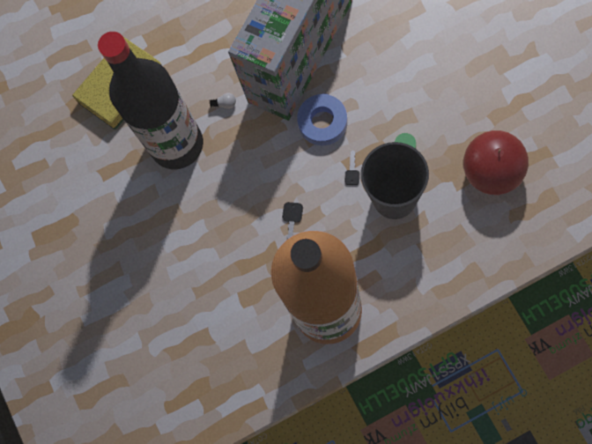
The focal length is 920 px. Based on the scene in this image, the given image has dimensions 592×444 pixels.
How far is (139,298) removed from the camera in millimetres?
1214

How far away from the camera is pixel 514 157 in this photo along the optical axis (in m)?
1.137

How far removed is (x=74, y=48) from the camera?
1.324 meters

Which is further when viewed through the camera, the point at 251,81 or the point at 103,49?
the point at 251,81

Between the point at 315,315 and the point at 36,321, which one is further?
the point at 36,321

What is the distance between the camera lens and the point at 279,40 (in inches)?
44.00

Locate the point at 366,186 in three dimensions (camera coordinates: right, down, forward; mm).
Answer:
(89, -45, 1144)

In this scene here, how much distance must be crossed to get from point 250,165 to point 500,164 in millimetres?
337

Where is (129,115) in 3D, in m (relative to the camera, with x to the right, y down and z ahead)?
(-0.194, -0.124, 1.079)

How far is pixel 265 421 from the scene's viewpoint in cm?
115.4

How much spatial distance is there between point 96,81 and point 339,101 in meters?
0.338

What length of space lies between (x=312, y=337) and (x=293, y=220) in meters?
0.165

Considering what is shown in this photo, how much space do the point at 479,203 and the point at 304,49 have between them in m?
0.304

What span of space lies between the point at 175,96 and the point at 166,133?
0.182ft

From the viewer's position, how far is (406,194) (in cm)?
121.0

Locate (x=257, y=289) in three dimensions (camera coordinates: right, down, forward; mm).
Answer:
(-50, 88, 1201)

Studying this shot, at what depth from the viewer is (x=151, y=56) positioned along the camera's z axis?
1.279 meters

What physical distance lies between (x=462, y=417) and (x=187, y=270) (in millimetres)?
861

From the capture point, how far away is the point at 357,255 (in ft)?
3.935

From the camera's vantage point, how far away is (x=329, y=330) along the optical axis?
1070mm
